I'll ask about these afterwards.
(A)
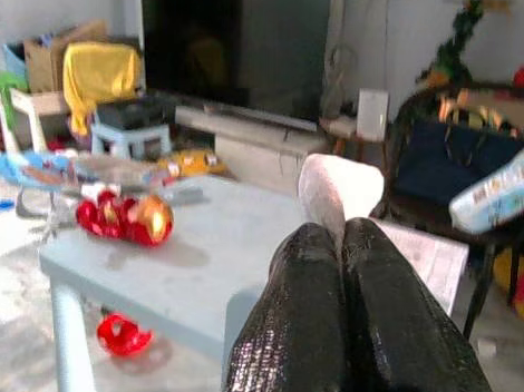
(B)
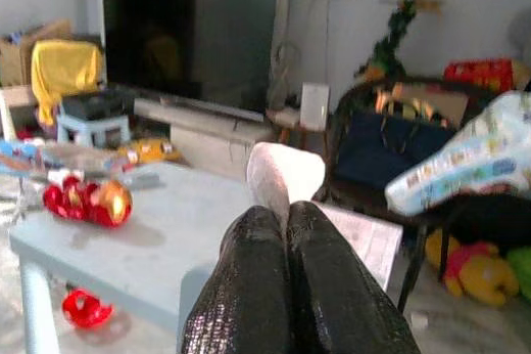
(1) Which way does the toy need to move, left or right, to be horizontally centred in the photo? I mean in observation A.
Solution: Right.
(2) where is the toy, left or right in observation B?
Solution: Left.
